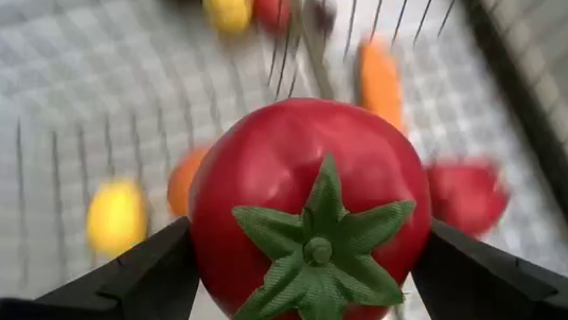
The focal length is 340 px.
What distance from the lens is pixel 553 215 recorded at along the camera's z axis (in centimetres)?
31.8

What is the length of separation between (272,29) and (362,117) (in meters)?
0.316

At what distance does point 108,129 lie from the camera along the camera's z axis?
1.164ft

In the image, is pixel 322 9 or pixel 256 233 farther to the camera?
pixel 322 9

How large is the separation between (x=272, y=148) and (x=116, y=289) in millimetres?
47

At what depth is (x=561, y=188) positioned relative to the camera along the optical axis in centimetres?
31.8

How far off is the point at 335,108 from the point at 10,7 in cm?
49.4

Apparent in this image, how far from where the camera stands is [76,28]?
397 mm

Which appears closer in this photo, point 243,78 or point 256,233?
point 256,233

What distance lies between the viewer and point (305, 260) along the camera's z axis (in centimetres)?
8.4

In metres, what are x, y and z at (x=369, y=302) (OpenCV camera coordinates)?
(0.021, 0.035, 0.085)

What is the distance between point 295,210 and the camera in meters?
0.086

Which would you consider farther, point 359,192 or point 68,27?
point 68,27

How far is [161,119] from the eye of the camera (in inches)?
14.03

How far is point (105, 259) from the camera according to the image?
12.33 inches

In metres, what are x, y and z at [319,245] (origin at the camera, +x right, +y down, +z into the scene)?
(0.008, 0.020, 0.082)

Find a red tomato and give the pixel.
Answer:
(312, 208)

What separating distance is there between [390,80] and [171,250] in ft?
0.948
